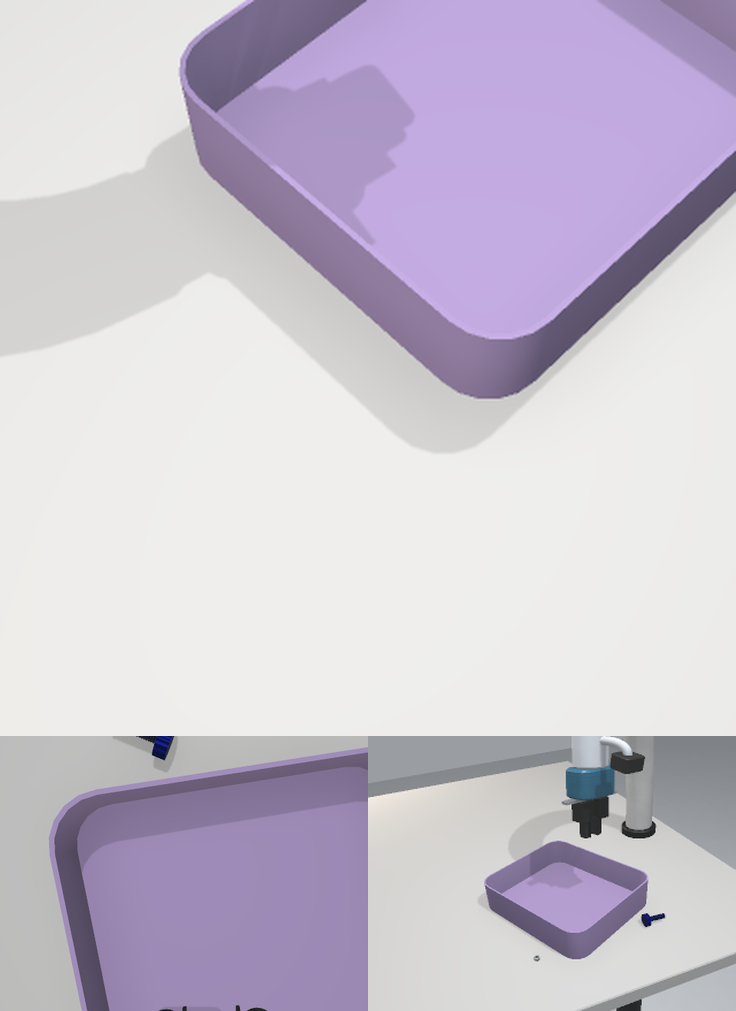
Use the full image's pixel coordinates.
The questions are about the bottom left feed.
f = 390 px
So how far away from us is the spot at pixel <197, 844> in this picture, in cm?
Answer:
About 27.2 centimeters
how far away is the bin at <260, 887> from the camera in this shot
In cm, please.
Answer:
About 27.7 centimeters
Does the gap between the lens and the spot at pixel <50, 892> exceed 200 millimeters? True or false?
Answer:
True
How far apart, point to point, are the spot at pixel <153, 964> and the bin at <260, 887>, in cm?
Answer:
About 9.4 centimeters
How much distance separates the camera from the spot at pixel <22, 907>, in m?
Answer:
About 0.272 meters
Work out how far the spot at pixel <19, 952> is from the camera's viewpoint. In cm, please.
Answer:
About 27.4 centimeters
